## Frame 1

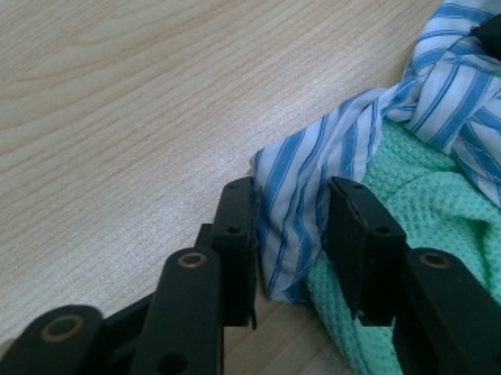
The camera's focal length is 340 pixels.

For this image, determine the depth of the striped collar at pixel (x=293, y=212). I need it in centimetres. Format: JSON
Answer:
{"answer_cm": 8.9}
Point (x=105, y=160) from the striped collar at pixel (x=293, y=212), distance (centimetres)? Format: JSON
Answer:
{"answer_cm": 6.5}
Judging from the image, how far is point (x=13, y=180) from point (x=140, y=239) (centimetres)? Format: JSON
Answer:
{"answer_cm": 4.5}
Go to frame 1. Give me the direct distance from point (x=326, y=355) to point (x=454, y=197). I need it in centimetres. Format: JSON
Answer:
{"answer_cm": 6.1}
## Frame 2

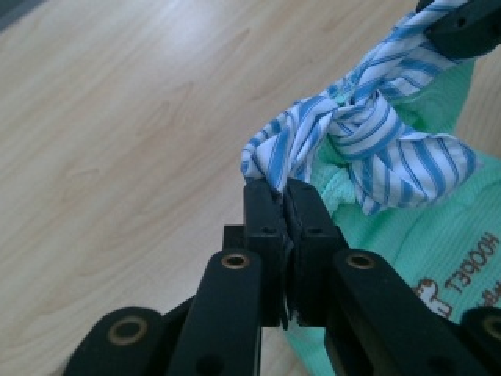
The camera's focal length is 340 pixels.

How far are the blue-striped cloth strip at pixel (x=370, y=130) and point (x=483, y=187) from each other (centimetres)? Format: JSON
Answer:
{"answer_cm": 15.2}
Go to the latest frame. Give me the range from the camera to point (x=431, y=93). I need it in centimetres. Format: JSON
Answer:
{"answer_cm": 14.1}
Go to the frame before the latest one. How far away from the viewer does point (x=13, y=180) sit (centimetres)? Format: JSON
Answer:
{"answer_cm": 10.9}
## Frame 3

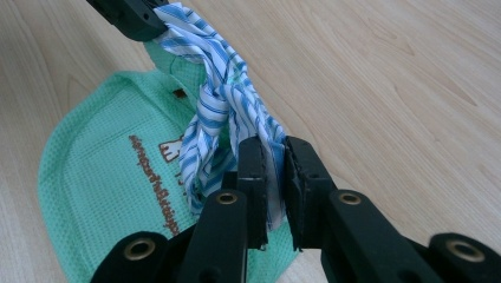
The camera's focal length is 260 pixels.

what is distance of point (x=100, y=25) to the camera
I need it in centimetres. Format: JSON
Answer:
{"answer_cm": 23.4}
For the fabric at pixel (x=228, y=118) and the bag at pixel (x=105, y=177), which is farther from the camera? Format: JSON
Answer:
{"answer": "bag"}
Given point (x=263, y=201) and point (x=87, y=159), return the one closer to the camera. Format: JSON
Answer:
{"answer": "point (x=263, y=201)"}
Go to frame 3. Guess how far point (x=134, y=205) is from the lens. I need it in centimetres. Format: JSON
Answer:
{"answer_cm": 16.4}
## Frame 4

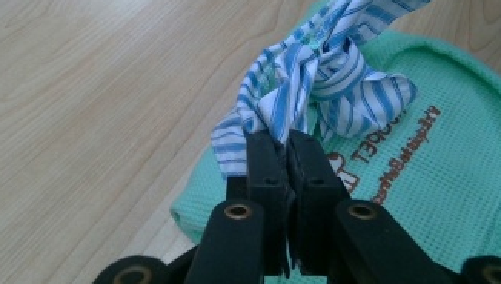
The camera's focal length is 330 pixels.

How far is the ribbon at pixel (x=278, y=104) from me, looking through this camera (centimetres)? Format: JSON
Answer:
{"answer_cm": 9.3}
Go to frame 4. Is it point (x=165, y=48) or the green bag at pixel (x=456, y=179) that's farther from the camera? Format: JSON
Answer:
{"answer": "point (x=165, y=48)"}
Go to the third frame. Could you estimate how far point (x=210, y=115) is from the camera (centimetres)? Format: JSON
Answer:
{"answer_cm": 10.4}
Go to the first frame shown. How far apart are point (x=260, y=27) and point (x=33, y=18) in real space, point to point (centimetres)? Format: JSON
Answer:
{"answer_cm": 7.9}
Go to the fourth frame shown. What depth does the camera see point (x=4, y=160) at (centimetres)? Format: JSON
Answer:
{"answer_cm": 18.7}
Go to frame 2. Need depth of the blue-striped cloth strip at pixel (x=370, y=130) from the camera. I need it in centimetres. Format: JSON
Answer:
{"answer_cm": 10.4}
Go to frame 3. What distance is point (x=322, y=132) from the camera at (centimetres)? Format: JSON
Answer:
{"answer_cm": 20.3}
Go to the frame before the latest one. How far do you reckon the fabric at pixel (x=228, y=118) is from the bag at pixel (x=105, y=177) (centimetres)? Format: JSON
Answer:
{"answer_cm": 11.4}
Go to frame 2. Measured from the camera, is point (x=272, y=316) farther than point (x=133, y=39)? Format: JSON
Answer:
{"answer": false}
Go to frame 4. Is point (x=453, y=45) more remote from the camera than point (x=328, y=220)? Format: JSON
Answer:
{"answer": true}
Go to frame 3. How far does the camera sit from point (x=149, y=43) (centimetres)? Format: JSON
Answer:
{"answer_cm": 12.6}
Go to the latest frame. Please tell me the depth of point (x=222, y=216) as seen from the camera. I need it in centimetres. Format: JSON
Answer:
{"answer_cm": 6.8}
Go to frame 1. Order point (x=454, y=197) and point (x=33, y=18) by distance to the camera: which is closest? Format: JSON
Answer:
{"answer": "point (x=454, y=197)"}
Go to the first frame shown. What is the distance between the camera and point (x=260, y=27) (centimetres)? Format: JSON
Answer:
{"answer_cm": 12.4}
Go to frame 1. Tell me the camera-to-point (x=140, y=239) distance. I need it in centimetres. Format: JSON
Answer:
{"answer_cm": 10.8}
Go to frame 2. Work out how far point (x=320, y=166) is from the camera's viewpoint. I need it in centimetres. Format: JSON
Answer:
{"answer_cm": 12.5}
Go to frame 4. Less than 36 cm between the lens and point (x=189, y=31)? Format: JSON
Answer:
{"answer": true}
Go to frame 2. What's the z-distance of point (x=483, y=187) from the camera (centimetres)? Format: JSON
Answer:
{"answer_cm": 21.1}
